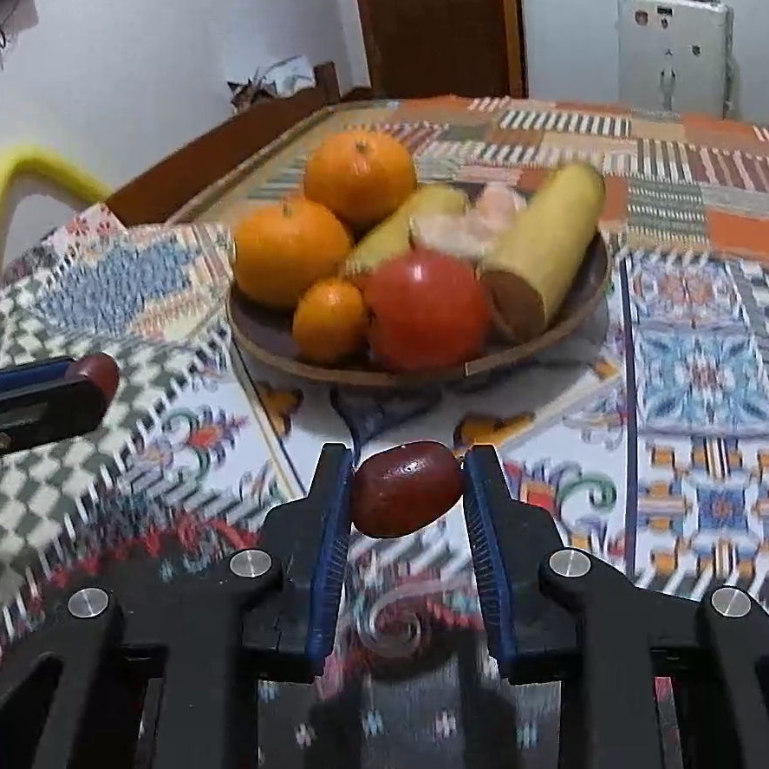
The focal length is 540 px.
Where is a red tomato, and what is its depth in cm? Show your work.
Pixel: (429, 316)
Edge pixels: (418, 251), (435, 368)
Apparent span = sqrt((435 - 418)^2 + (368 - 251)^2) = 118 px
Actual span ≈ 4.4 cm
Depth = focal length * actual span / apparent span = 540 * 4.4 / 118 = 20.1 cm
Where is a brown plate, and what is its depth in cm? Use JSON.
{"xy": [261, 331], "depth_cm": 24.5}
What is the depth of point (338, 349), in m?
0.21
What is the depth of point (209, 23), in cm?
166.5
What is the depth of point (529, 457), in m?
0.19
